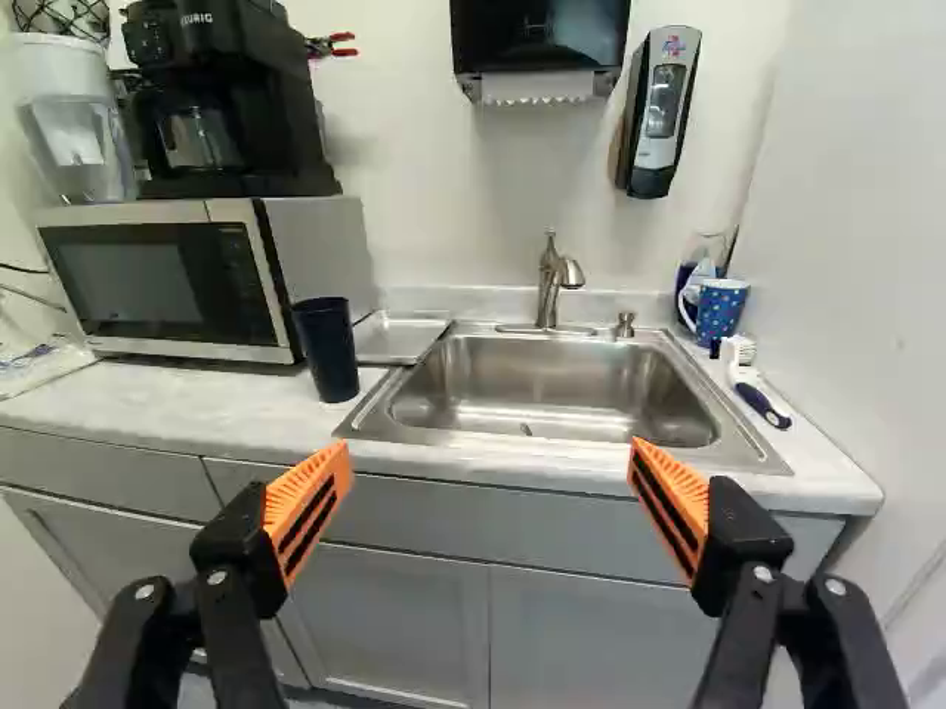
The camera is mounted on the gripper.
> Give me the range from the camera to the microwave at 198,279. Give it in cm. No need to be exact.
61 cm
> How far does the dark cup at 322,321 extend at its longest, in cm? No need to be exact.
18 cm
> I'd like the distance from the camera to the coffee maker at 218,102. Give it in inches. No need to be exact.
24 in
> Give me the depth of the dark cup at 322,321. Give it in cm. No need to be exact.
54 cm
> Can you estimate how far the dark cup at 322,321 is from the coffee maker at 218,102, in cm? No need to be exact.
47 cm
